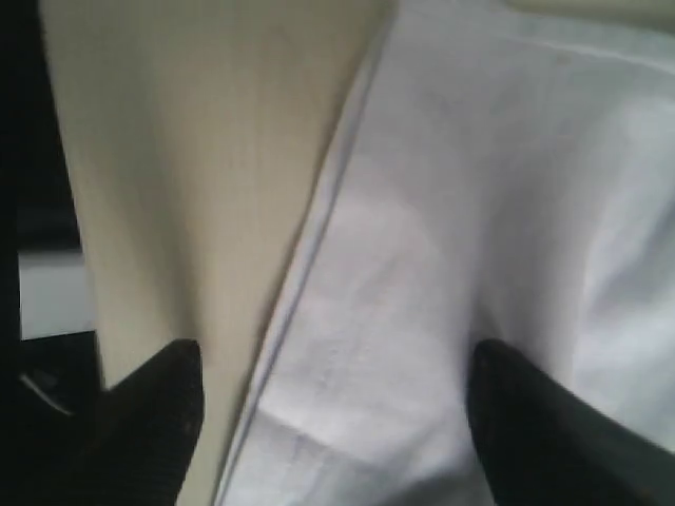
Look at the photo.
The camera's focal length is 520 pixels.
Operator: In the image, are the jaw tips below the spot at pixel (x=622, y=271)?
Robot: Yes.
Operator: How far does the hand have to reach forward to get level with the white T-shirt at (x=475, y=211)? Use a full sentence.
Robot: The approach depth from the fingertips to the white T-shirt at (x=475, y=211) is about 19 mm.
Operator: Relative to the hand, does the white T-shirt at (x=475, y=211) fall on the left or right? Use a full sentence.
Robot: The lateral correction needed for the white T-shirt at (x=475, y=211) is to the right.
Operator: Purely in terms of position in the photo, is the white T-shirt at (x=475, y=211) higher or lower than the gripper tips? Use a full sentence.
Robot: In the photo, the white T-shirt at (x=475, y=211) appears higher than the gripper tips.
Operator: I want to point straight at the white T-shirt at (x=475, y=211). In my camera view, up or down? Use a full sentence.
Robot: To point straight at the white T-shirt at (x=475, y=211), the robot's hand shifts in its camera picture up.
